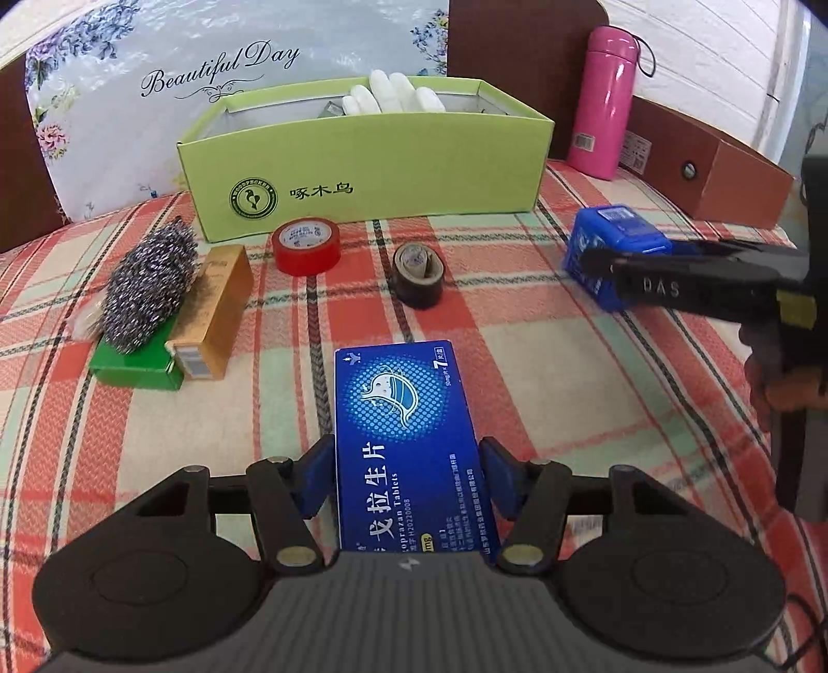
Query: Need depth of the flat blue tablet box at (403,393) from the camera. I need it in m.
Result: Roughly 0.158 m.
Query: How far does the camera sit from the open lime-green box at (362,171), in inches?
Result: It's roughly 10.1 in from the lens.
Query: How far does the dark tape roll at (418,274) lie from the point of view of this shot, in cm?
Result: Depth: 22.5 cm.
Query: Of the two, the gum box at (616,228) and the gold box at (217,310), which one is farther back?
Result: the gum box
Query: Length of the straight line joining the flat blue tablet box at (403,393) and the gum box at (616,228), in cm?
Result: Looks like 17.9 cm.
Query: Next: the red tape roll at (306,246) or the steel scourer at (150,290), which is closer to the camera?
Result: the steel scourer
